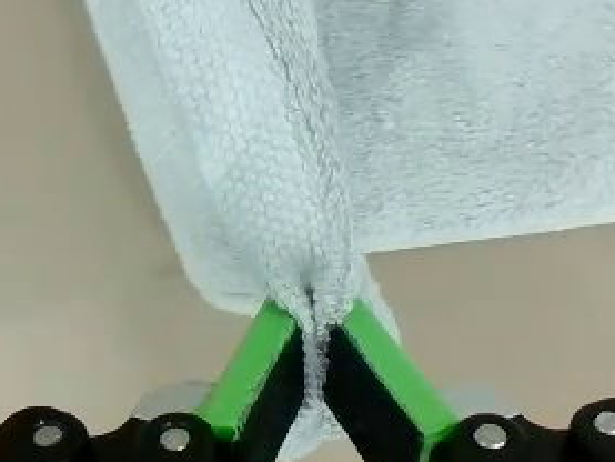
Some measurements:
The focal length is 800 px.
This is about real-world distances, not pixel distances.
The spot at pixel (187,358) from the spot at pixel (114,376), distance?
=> 3.0 cm
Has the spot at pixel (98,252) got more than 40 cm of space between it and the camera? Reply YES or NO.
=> NO
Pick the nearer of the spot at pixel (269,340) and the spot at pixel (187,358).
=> the spot at pixel (269,340)
